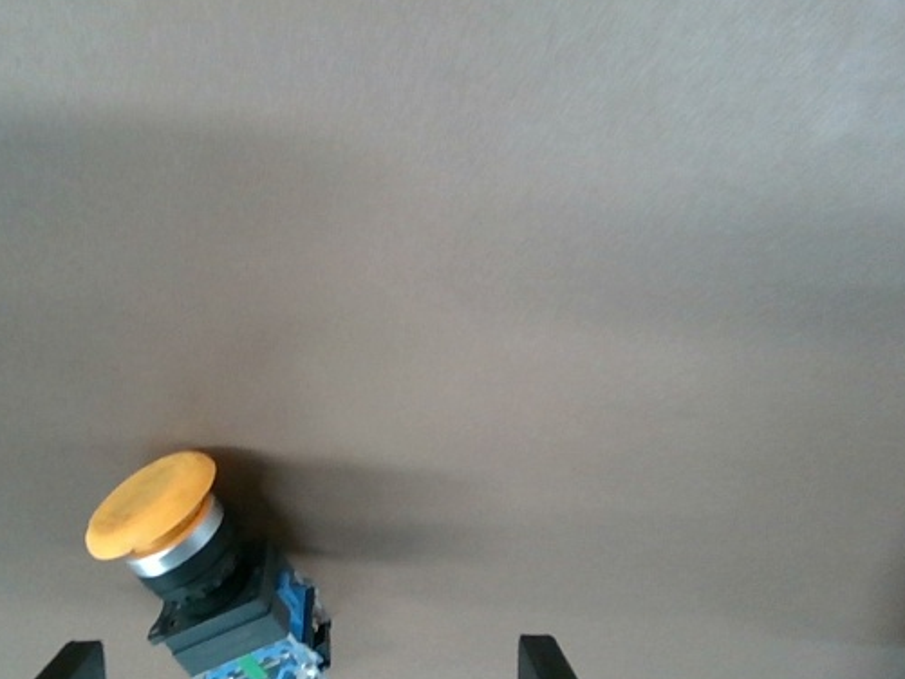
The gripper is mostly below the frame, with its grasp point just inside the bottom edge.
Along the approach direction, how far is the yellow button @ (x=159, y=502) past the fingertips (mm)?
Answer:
20 millimeters or so.
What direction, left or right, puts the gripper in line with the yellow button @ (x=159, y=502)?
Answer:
Pretty sure it's left.
